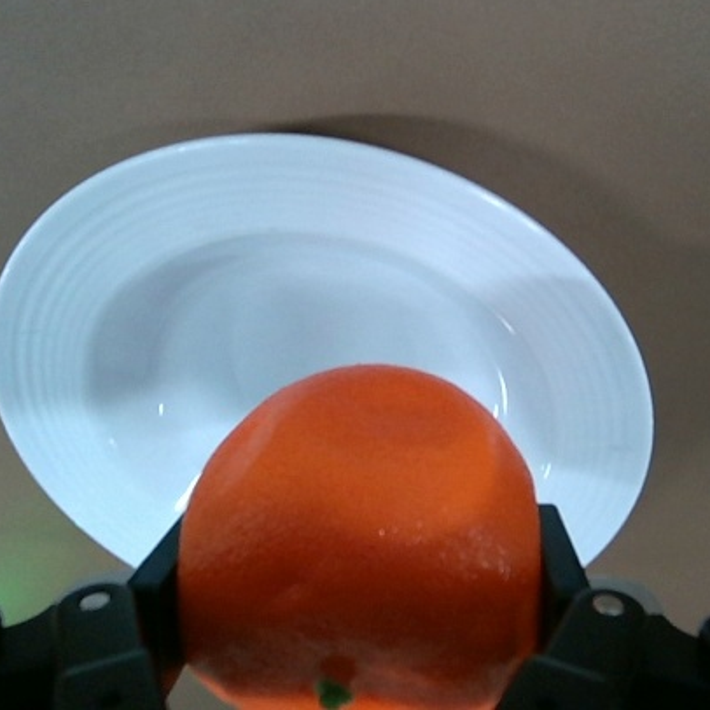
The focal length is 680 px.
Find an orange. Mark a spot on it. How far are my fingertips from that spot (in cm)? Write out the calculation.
Where the fingertips would meet: at (373, 554), depth ≈ 16.4 cm
Orange: at (359, 551), depth ≈ 10.9 cm
Forward = object depth − fingertip depth = 10.9 − 16.4 = -5.5 cm
Right of the fingertips ≈ 0.1 cm
Down from the fingertips ≈ -2.1 cm
Total distance = √(forward² + right² + down²) = √((-5.5)² + 0.1² + (-2.1)²) = 5.9 cm
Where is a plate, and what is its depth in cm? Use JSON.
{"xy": [222, 268], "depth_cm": 21.3}
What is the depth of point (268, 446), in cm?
12.1
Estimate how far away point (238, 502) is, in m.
0.116
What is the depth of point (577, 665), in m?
0.092
